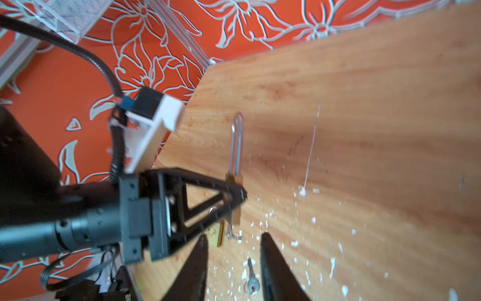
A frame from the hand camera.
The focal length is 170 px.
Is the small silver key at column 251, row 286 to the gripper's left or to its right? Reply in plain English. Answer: Relative to the end effector, the small silver key at column 251, row 286 falls on the right.
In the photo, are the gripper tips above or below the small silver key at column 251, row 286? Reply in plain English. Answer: In the photo, the gripper tips are above the small silver key at column 251, row 286.
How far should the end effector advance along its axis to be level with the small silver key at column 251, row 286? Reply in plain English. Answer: The forward distance from the fingertips along the gripper's axis to the small silver key at column 251, row 286 is 8.3 centimetres.
